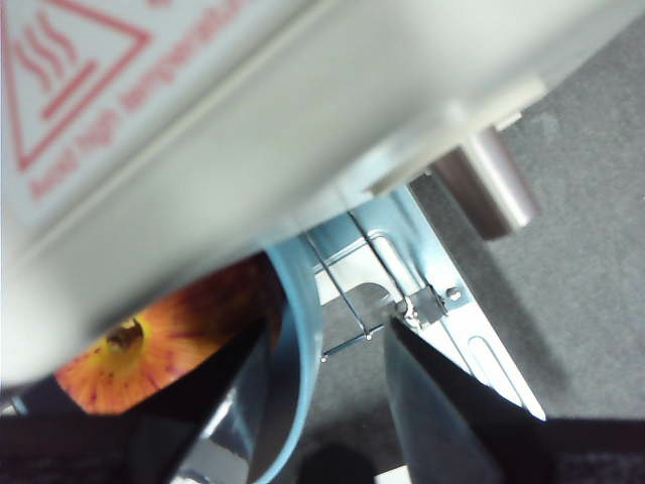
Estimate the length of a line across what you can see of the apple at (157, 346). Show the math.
Actual span ≈ 6.9 cm
Edge pixels: (72, 400), (267, 278)
Apparent span = √((267 - 72)² + (400 - 278)²) = 230 px
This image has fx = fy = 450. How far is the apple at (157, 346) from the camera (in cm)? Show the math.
Distance = focal length × actual span / apparent span = 450 × 6.9 / 230 = 13.5 cm
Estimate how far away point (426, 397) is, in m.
0.094
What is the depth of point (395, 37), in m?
0.040
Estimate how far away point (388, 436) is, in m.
0.275
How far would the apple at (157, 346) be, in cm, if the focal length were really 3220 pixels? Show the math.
Distance = focal length × actual span / apparent span = 3220 × 6.9 / 230 = 96.6 cm
